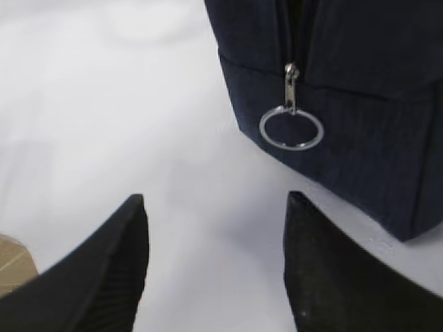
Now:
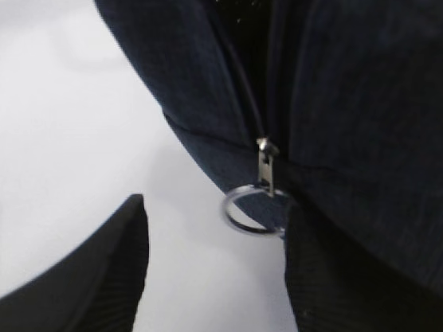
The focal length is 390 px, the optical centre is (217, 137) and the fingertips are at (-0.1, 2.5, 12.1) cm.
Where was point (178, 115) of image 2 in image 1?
[230, 53]
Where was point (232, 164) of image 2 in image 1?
[264, 90]
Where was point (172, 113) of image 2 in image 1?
[227, 51]
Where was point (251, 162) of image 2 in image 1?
[279, 87]
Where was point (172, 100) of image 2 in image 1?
[230, 38]
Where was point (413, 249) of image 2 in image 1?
[380, 147]
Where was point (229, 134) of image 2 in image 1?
[266, 64]
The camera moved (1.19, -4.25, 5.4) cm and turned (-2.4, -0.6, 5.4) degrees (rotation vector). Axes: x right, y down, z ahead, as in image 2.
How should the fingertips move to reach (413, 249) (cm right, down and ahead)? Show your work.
Match in image 1: (380, 147)
Lens distortion: small
With the camera's turn undone = (380, 147) rotated by (2.4, 0.6, -5.4) degrees = (384, 115)
Parallax in y = 115 - 249 = -134 px
Pixels from centre = 115 - 137 = -22 px
Depth = (focal length * move down - pixels from centre * move ahead) / parallax = (390 * (-4.25) - (-22) * 5.4) / (-134) = (-1657.5 - (-118.8)) / (-134) = -1538.7 / (-134) = 11.5 cm
Right of the camera = (x - centre x) * depth / focal length = (413 - 217) * 11.5 / 390 = 5.8 cm
Down from the camera = (y - centre y) * depth / focal length = (249 - 137) * 11.5 / 390 = 3.3 cm
From the fingertips = (right, down, depth) - fingertips = (5.8, 3.3, 11.5) - (-0.1, 2.5, 12.1) = (5.9, 0.8, -0.6) cm
Would the fingertips close on that exact spot? no
